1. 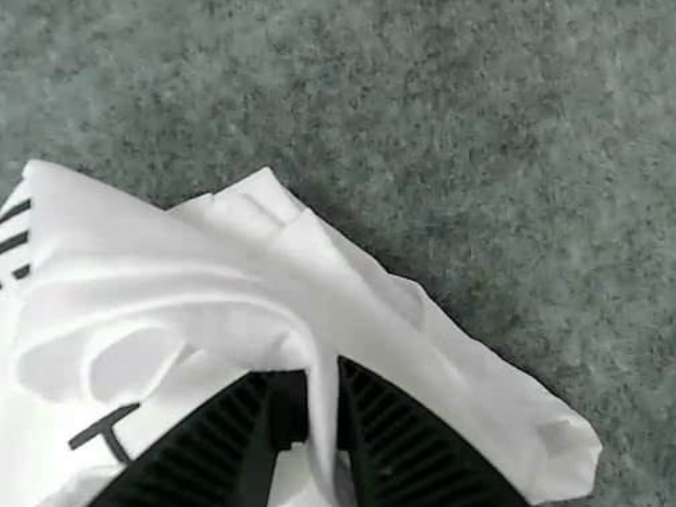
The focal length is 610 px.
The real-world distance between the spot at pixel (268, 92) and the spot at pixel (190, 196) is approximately 3.9 cm.
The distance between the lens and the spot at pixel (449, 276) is 18.4 cm.
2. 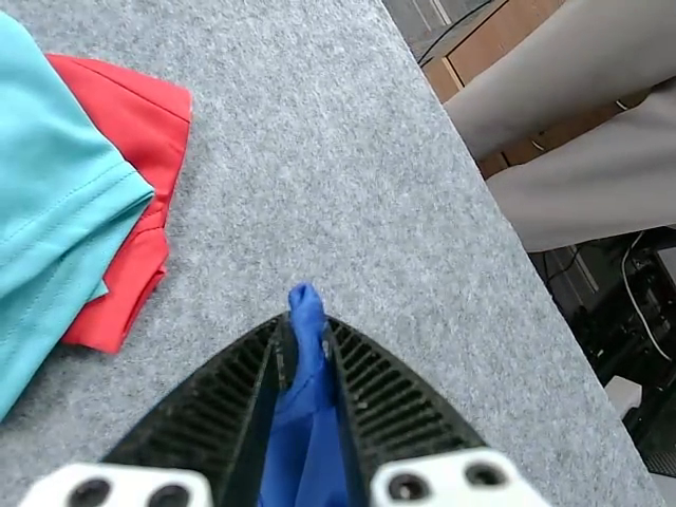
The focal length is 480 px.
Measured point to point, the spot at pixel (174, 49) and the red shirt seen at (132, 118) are 6.4 cm apart.
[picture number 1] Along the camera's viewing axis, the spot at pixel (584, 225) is 18.8 cm out.
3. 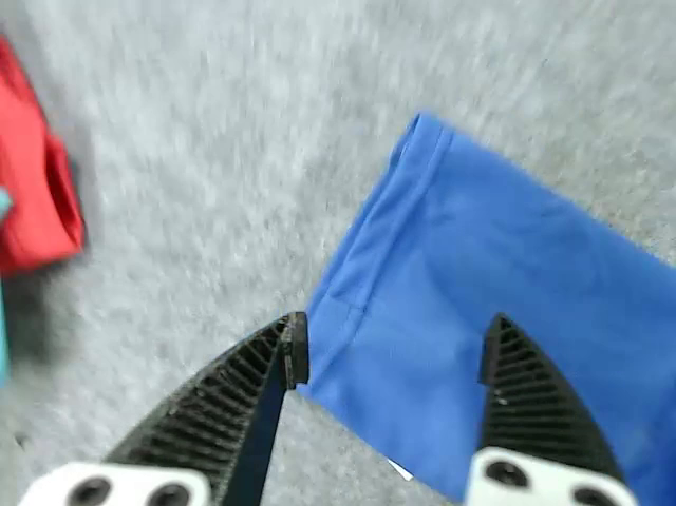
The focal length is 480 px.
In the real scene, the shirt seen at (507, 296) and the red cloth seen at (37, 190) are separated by 22.3 cm, point to point.
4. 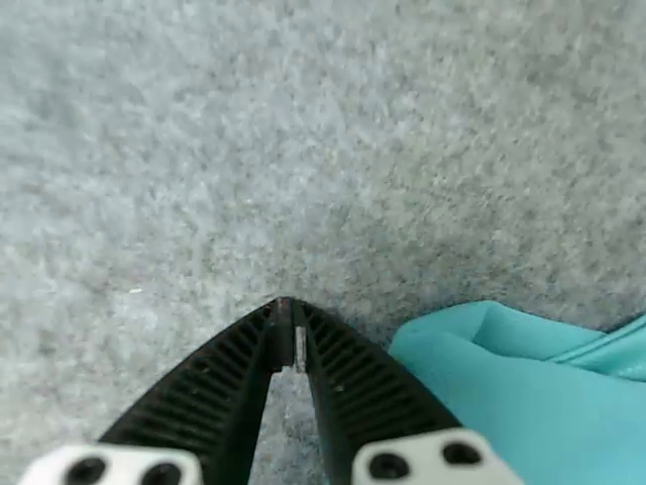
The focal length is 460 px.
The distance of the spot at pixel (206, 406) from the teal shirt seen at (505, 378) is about 8.0 cm.
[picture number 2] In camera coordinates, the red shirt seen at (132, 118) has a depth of 20.1 cm.
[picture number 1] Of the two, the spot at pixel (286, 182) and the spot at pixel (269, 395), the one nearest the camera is the spot at pixel (269, 395).
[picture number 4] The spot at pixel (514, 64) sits 10.5 cm from the camera.
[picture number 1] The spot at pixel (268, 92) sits 18.5 cm from the camera.
